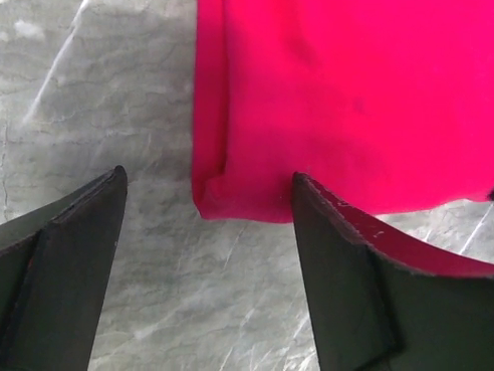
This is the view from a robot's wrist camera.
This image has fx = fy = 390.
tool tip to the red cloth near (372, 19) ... 0.097 m
